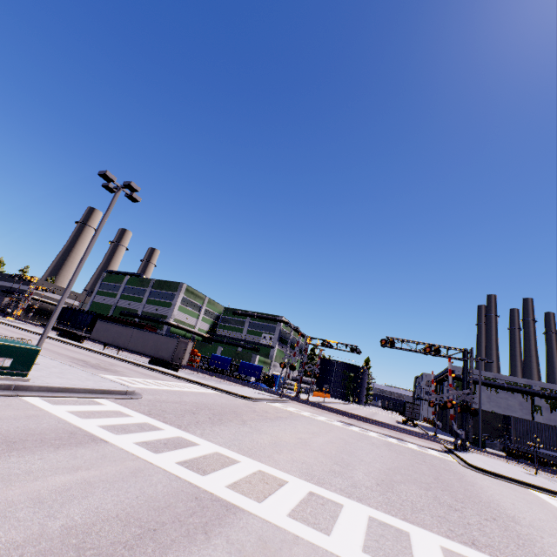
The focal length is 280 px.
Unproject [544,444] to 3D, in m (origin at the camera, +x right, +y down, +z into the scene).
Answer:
(25.67, 16.01, 26.89)

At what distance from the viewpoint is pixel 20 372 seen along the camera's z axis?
358 inches

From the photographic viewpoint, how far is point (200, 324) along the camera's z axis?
6231cm

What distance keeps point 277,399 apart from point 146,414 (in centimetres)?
2027

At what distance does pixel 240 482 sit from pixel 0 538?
13.9ft

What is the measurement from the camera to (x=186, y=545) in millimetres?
3789

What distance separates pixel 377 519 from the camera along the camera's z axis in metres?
6.23

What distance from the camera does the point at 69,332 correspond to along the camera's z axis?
4006cm

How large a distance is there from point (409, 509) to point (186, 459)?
5.96 m

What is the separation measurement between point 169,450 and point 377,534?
5070 mm

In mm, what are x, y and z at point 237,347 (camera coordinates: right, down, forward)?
(-9556, 15993, 64375)

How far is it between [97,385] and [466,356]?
1174 inches

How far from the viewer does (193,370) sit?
38062mm

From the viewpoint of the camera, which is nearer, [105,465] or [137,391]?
[105,465]

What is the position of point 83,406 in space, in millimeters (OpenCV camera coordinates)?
(-6319, 4170, 9047)

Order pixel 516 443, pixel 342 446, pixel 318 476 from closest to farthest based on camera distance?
pixel 318 476, pixel 342 446, pixel 516 443

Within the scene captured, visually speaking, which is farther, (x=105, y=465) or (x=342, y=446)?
(x=342, y=446)

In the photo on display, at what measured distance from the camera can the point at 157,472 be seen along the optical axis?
18.8 ft

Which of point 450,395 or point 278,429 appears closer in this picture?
point 278,429

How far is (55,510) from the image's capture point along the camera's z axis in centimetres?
381

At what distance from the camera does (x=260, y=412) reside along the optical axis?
18.1 m

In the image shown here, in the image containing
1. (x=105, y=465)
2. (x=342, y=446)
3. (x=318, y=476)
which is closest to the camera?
(x=105, y=465)

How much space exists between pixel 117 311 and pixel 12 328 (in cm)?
2459
